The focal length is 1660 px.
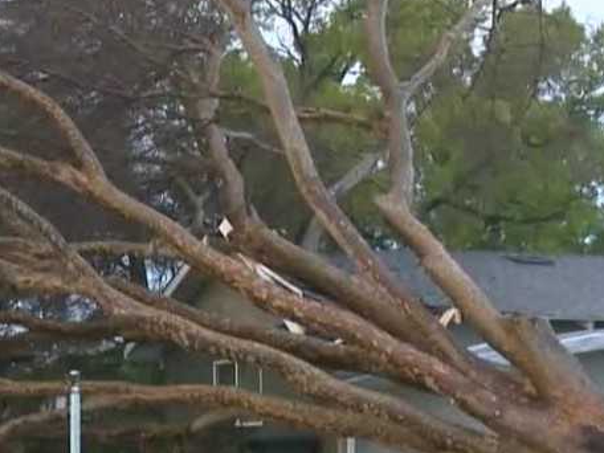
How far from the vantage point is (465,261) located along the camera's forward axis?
2245 centimetres

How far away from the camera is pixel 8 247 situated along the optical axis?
15342 mm

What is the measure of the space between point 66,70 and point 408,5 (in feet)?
37.1

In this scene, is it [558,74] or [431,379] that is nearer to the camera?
[431,379]

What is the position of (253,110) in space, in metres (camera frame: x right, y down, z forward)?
(-0.58, -1.40, 20.06)

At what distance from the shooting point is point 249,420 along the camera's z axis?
1716cm

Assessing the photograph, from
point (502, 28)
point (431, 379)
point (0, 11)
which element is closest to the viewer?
point (431, 379)

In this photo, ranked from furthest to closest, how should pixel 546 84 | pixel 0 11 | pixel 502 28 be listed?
pixel 546 84, pixel 502 28, pixel 0 11

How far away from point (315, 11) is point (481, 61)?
6.37 m

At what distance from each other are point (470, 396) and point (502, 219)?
17758 millimetres

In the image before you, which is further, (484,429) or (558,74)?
(558,74)

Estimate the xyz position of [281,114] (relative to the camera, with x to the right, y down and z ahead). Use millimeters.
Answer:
(-192, -1045, 15479)

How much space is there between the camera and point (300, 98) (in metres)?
26.0

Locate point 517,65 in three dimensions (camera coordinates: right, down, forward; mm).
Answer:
(3512, -2627, 27124)

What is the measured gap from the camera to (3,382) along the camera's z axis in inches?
575

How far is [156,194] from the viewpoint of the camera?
2098 cm

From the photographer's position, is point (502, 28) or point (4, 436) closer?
point (4, 436)

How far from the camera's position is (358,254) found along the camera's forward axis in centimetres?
1482

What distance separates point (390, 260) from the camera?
23.2m

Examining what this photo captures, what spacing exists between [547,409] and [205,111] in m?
7.00

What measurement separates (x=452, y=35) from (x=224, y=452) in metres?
5.63

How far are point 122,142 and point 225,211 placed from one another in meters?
2.13

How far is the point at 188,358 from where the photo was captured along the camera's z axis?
79.8 feet
